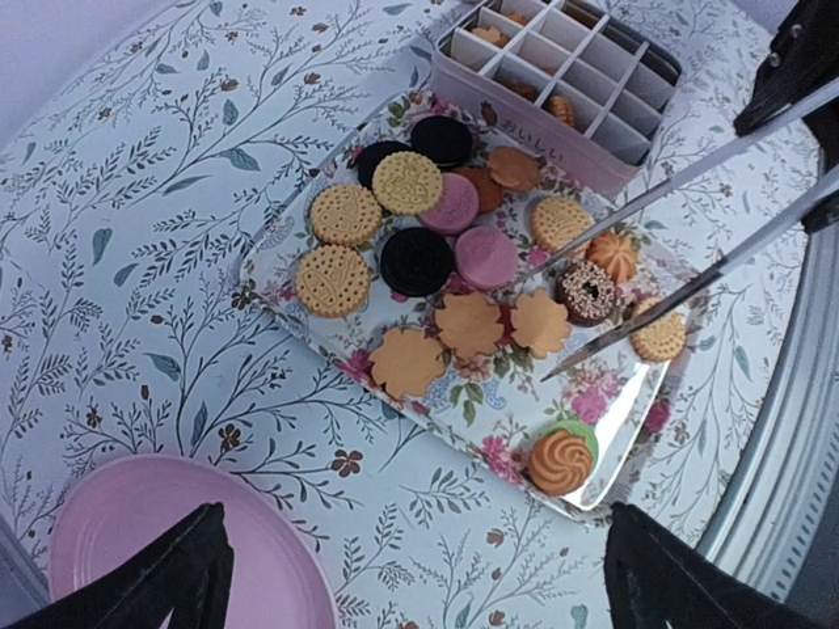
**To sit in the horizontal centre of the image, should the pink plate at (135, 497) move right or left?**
right

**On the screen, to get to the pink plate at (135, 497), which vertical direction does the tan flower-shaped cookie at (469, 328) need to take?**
down

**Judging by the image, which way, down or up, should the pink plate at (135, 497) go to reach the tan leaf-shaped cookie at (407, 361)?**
up

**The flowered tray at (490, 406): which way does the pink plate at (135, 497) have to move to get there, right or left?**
right

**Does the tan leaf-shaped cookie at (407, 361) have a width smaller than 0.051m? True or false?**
True

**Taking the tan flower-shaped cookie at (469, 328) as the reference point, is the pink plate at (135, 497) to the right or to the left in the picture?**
left

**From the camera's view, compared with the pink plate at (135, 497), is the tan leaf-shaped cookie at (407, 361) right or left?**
right

